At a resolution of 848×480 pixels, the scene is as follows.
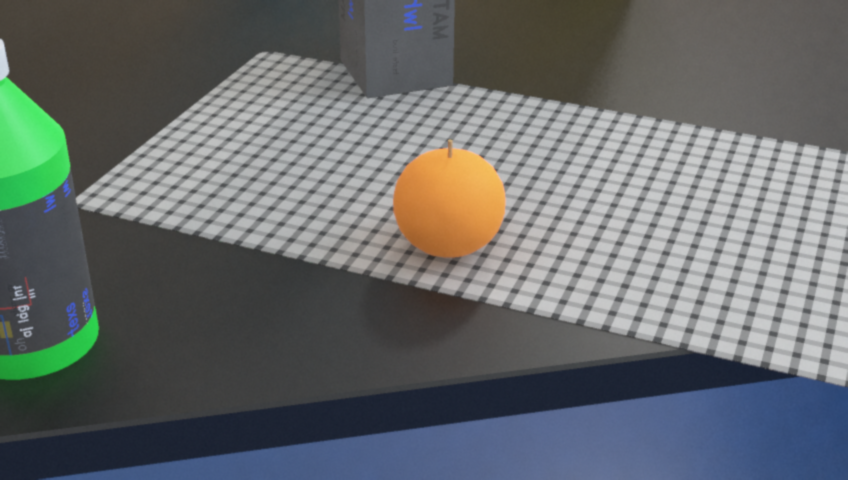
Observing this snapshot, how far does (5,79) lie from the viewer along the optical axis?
0.549 m

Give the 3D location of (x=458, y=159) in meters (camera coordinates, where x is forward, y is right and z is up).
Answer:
(0.664, 0.019, 0.044)

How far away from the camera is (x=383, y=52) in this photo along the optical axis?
0.844 metres

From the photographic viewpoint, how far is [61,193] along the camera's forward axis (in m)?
0.567

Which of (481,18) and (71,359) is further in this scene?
(481,18)

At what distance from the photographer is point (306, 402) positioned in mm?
585

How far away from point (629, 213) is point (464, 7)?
13.41 inches

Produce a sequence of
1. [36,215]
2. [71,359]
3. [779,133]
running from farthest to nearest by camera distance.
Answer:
[779,133] > [71,359] > [36,215]

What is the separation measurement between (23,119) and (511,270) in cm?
27.3

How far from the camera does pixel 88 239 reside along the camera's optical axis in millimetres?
704

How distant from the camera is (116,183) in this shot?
2.485 ft

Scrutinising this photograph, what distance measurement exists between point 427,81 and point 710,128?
0.200 metres

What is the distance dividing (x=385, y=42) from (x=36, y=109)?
0.327 metres

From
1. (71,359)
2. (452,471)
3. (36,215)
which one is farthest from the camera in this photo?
(452,471)

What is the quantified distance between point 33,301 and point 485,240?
0.788ft

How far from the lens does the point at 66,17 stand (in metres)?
0.985

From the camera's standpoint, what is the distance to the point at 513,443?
60.50 inches

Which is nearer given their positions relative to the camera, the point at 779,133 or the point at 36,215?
the point at 36,215

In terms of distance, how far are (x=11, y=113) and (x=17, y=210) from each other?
1.72 inches

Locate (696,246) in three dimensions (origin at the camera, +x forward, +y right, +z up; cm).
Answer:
(69.8, 15.7, -0.4)

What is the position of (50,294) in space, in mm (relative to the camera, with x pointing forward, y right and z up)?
(580, -179, -26)

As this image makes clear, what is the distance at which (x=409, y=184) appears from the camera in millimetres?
662
